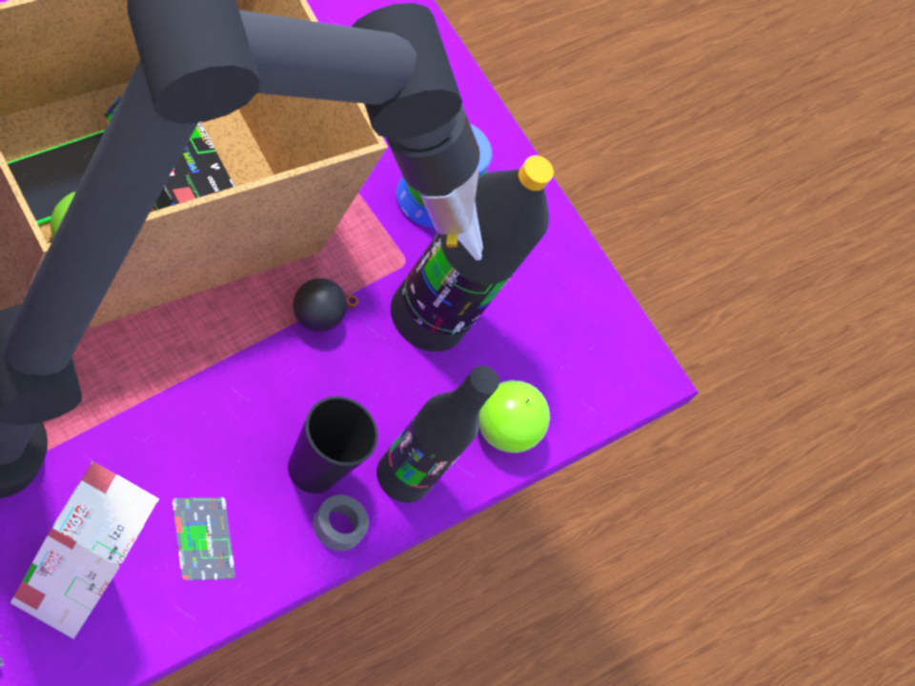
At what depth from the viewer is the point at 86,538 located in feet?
6.758

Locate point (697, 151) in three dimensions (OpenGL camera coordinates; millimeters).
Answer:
(380, 303, -3715)

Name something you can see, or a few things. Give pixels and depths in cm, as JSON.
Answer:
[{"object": "bottle", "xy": [436, 437], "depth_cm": 228.8}]

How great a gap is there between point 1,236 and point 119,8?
11.48 inches

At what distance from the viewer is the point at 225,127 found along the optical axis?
2.534 meters

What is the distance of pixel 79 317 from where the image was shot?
1978 millimetres

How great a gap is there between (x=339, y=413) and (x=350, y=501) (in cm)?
9.3

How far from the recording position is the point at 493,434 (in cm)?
243.5

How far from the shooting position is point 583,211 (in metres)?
3.580

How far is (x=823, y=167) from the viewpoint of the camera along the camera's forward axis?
12.457ft

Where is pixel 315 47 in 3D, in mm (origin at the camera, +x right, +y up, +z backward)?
(-108, 224, -1772)

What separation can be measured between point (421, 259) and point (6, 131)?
0.452 meters

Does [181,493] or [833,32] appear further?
[833,32]

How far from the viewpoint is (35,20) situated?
2.291m

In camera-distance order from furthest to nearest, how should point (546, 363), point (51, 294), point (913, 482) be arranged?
point (913, 482) → point (546, 363) → point (51, 294)

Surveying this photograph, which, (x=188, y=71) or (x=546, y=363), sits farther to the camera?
(x=546, y=363)

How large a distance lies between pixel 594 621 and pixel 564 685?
0.362 ft

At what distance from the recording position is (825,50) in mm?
3916
